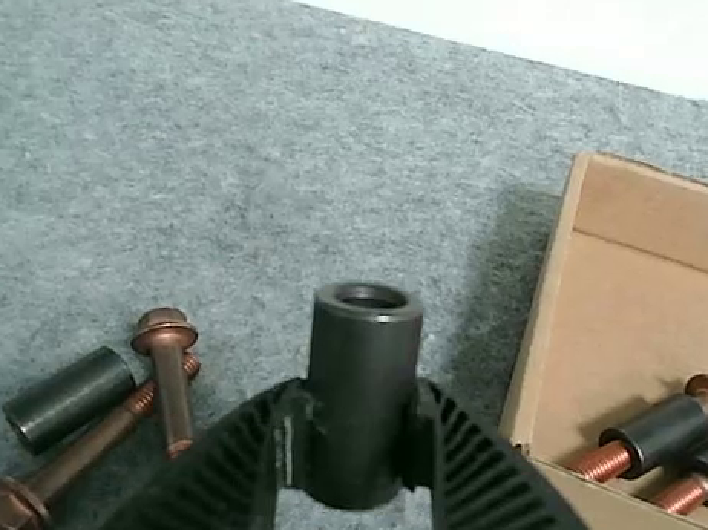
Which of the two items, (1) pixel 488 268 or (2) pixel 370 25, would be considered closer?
(1) pixel 488 268

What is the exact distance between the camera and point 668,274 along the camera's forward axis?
29.7cm

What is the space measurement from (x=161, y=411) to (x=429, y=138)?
0.202 metres

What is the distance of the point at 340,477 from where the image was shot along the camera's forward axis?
121mm

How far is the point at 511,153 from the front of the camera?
0.351m

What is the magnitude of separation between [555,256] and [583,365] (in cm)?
4.8

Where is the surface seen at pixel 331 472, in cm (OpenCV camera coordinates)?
(-0.4, 3.6, 12.1)

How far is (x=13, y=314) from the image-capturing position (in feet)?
0.800

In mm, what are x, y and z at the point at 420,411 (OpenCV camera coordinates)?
(11, 24, 115)

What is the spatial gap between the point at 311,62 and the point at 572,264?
190 millimetres

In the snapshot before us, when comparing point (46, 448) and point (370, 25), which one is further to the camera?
point (370, 25)

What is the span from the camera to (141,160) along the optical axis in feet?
1.019

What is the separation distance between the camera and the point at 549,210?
0.322 m

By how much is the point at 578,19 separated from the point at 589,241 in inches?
6.77

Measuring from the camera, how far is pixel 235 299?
0.852ft

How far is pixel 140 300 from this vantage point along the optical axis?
10.02 inches

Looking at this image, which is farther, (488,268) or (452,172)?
(452,172)

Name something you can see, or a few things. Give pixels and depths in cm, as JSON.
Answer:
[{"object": "sleeve", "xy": [367, 343], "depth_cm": 11.7}]
